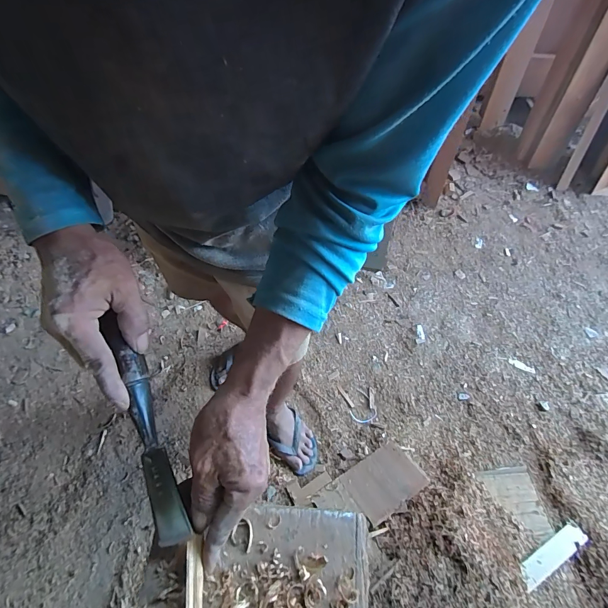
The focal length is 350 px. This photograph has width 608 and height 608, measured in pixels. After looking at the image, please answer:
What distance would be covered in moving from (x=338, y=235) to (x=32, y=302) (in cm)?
135.0

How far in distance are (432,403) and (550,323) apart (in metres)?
0.56

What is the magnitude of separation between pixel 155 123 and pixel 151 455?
0.900 feet

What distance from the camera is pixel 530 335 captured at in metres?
1.24

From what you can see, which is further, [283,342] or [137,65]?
[283,342]

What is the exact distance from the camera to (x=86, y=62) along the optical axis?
18.7 centimetres

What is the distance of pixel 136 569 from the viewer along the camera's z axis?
834mm

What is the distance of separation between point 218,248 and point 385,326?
85.6 cm

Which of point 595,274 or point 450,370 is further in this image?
point 595,274

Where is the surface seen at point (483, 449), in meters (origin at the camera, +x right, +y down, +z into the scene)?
(0.509, 0.413, 1.007)

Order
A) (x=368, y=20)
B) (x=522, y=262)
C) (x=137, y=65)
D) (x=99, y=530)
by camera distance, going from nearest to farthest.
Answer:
1. (x=368, y=20)
2. (x=137, y=65)
3. (x=99, y=530)
4. (x=522, y=262)

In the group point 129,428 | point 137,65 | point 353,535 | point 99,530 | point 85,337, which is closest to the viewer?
point 137,65

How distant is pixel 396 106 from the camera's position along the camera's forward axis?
8.55 inches

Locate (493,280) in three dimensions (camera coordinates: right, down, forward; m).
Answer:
(0.712, -0.089, 1.331)

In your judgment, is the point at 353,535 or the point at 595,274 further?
the point at 595,274

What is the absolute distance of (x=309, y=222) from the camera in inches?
12.33

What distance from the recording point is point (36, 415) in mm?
1020

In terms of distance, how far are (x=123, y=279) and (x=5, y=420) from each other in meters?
1.04

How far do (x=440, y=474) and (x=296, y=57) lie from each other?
40.95 inches

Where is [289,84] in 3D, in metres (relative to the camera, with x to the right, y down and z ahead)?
(-0.008, -0.122, 0.196)

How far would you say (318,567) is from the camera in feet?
1.08

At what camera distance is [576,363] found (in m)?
1.18

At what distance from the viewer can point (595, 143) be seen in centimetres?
152.3
